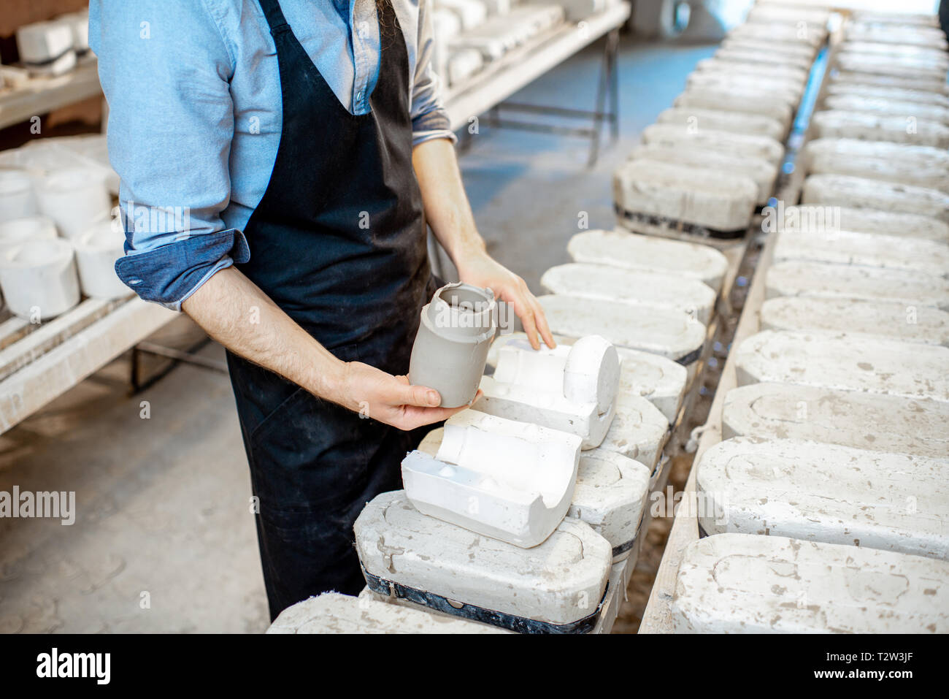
Under 1 m from the camera, the grey clay vessel?
No.
How far away from the viewer does the plaster mold located at (483, 567) sit? (Unit: meters) A rough figure will do.
1.5 m.
If I'm looking through this camera, how far away is the shirt cuff located at (181, 266)? (Unit: meters) A rough figure will do.
1.5 m.
What depth would a depth sensor at the camera report for the spot at (431, 587)? (Unit: meters) A rough figure will do.
1.5 m.
How far off is the spot at (582, 391) from whoever took this picture? (Unit: meters) A rough figure will do.
1.6 m.
Estimate how far the grey clay vessel located at (454, 342) lies from the plaster mold located at (483, 567) in the physical scene. (Unit: meters) A rough figure will do.
0.3 m.
Along the viewing direction, how far away is the spot at (308, 53)? (Unit: meters) A rough figure will do.
1.6 m.
What's the depth of the spot at (413, 567) in this frame? (Unit: meters) A rough figure will do.
1.5 m.
